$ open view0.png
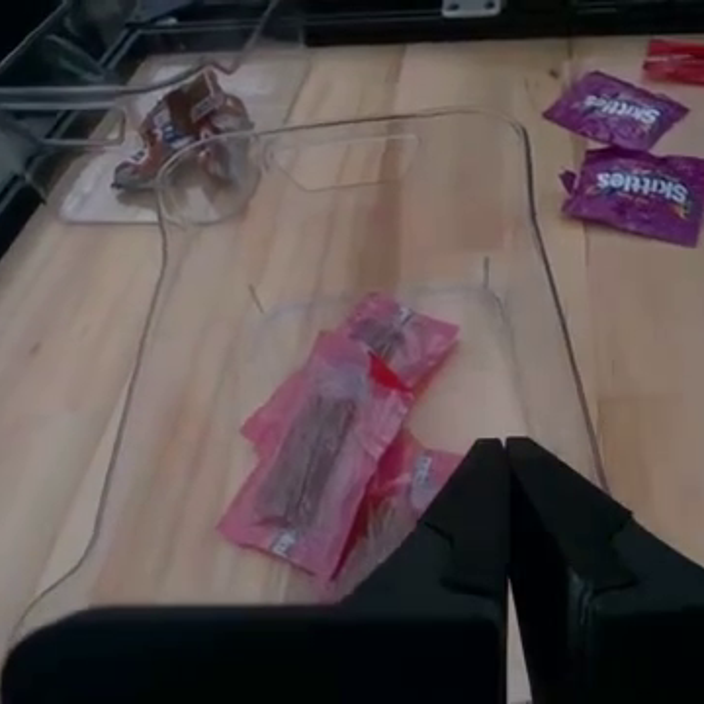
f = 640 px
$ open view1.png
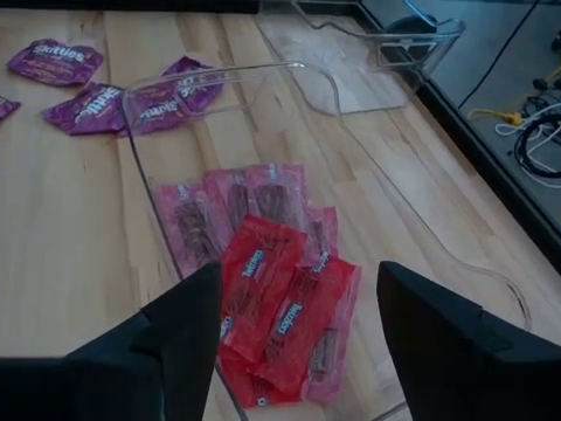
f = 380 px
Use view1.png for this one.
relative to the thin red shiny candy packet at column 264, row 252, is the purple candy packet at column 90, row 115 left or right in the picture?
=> Left.
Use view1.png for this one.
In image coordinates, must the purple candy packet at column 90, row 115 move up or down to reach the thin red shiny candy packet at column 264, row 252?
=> Down.
